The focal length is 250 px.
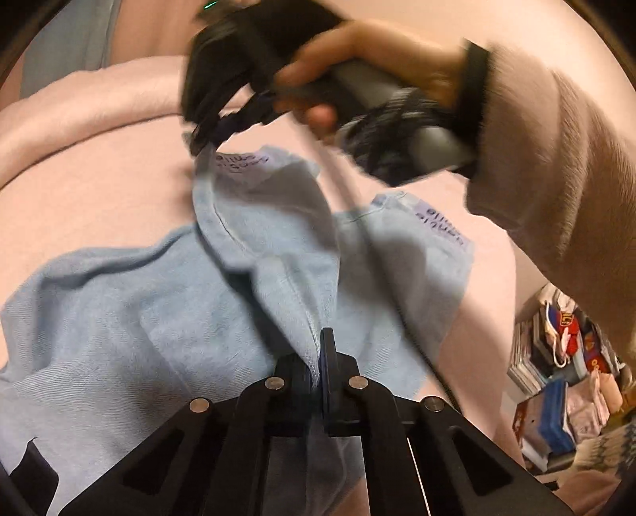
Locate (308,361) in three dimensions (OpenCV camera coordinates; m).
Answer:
(-0.003, 0.038, 0.099)

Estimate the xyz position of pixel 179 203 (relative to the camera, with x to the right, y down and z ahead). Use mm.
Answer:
(-133, -65, 207)

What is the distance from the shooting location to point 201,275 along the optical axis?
0.150m

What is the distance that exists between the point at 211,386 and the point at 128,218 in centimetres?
17.3

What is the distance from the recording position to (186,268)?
0.151m

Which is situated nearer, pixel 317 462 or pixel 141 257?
pixel 317 462

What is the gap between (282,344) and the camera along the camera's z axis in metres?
0.131

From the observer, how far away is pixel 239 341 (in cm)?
13.0

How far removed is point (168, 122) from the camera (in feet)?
1.091

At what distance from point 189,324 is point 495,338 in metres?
0.303

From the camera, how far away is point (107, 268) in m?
0.121

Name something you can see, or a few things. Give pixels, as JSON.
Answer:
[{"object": "pink bed sheet", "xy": [99, 191]}, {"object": "lilac label", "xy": [239, 163]}]

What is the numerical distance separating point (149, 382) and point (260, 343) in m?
0.067

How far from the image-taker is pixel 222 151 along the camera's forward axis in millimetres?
294

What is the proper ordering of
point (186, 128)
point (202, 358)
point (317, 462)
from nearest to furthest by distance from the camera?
point (317, 462), point (202, 358), point (186, 128)

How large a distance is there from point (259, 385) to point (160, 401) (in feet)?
0.215

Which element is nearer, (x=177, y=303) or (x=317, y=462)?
(x=317, y=462)

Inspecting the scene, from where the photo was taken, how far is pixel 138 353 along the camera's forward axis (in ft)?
0.333
